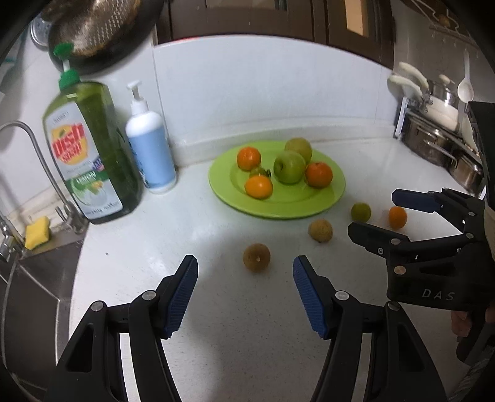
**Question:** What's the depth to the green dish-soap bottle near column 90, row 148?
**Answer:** 17.4 cm.

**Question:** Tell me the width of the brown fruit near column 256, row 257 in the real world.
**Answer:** 2.8 cm.

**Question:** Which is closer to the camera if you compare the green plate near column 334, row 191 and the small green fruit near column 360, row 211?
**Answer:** The small green fruit.

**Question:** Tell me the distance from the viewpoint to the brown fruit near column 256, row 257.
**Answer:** 17.7 cm.

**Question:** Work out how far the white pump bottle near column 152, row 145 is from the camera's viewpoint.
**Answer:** 24.0 cm.

